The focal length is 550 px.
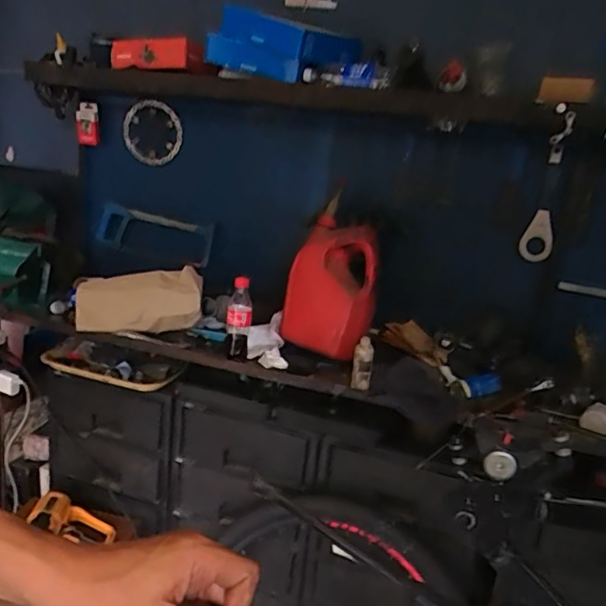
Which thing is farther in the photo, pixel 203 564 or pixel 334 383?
pixel 334 383

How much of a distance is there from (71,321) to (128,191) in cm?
45.9

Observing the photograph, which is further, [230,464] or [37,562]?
[230,464]

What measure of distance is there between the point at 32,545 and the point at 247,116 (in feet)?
3.74

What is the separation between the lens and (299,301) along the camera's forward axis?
4.253ft

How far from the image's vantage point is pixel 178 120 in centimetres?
147.6

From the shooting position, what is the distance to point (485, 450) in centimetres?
40.1

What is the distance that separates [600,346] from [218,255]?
98.1cm

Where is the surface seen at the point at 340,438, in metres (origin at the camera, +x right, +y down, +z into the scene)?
(0.079, 0.284, 1.154)

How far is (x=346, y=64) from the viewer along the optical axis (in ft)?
3.72

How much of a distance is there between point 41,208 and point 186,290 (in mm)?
608

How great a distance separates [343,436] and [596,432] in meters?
0.50

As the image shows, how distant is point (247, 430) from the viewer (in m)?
1.26

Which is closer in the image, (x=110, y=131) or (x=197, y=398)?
(x=197, y=398)

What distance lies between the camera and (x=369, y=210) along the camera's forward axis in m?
1.39

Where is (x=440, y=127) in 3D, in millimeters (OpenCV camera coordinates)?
(271, -346, 1089)

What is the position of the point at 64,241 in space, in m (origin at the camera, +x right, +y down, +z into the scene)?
(-0.746, -0.193, 1.721)

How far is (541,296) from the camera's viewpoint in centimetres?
140.1

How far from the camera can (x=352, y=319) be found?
3.970 feet

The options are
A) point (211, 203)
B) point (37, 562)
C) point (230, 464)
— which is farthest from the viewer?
point (211, 203)

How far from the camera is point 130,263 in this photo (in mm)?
1648

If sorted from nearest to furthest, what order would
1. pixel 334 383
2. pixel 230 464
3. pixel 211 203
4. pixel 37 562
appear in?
pixel 37 562
pixel 334 383
pixel 230 464
pixel 211 203

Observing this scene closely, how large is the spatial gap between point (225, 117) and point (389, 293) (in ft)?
2.13
